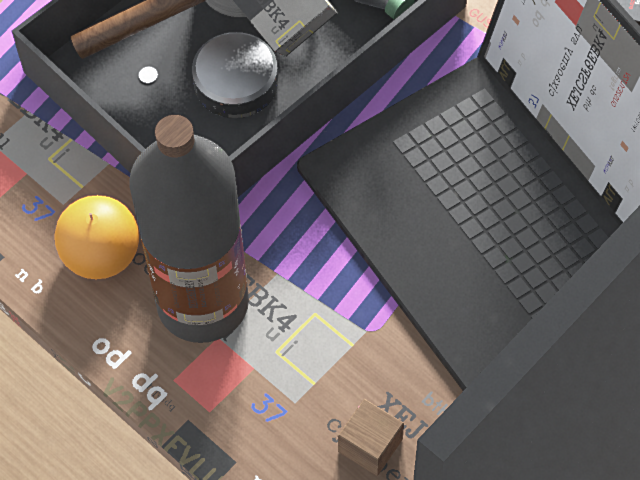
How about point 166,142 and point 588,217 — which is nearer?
point 166,142

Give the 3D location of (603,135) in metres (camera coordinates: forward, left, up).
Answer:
(1.636, -0.266, 0.098)

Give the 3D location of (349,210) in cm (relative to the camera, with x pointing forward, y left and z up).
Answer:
(168.4, -2.9, 2.9)

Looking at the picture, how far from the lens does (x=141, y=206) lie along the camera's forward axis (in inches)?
56.45

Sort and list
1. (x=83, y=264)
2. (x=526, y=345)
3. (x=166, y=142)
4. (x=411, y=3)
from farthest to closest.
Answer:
(x=411, y=3) > (x=83, y=264) > (x=166, y=142) > (x=526, y=345)

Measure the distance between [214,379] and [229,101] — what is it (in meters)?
0.283

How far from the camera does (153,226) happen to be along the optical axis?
1443mm

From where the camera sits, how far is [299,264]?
5.483 ft

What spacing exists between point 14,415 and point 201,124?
3.017 ft

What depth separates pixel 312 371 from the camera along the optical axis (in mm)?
1620

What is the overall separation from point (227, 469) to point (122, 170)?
1.087ft

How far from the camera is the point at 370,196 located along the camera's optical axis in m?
1.691

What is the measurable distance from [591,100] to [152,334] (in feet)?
1.530

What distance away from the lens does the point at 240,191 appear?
1701 mm

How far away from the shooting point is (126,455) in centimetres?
248.9

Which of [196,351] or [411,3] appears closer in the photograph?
[196,351]

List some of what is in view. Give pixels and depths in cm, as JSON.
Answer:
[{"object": "laptop", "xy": [494, 175], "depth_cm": 169.9}, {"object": "block", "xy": [370, 437], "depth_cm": 154.4}]

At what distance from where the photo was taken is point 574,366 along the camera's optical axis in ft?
3.709
